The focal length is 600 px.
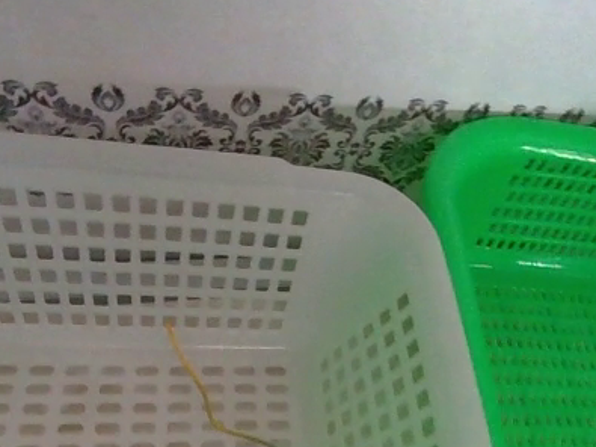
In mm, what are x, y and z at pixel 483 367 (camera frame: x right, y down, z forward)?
(72, 56, 222)

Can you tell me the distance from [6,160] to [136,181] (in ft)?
0.150

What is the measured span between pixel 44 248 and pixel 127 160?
58 millimetres

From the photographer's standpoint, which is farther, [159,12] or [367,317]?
[367,317]

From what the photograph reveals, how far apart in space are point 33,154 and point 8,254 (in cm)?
5.0

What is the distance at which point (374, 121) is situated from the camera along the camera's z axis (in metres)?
0.301

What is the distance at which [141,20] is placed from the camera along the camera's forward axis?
0.236 metres

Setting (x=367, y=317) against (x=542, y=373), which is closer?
(x=367, y=317)

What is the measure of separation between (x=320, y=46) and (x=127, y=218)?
0.355ft

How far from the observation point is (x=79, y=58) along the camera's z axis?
0.245 m

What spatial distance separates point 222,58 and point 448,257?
126 millimetres

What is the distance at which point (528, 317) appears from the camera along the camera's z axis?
13.78 inches

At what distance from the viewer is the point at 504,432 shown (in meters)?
0.305

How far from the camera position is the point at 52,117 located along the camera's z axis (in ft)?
0.870

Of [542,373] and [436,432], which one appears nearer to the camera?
[436,432]

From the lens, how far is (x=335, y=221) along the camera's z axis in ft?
0.838

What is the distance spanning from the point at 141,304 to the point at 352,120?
0.135 meters

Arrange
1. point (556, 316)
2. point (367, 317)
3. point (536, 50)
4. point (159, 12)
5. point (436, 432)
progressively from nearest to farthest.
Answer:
point (436, 432) < point (159, 12) < point (367, 317) < point (536, 50) < point (556, 316)

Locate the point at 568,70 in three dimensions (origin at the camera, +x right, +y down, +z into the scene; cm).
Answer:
(13.5, -7.6, 29.4)

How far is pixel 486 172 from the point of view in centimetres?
30.5

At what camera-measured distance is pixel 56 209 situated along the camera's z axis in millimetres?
240

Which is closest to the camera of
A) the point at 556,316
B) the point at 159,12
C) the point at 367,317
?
the point at 159,12

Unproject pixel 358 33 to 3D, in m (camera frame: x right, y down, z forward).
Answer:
(0.026, -0.079, 0.257)
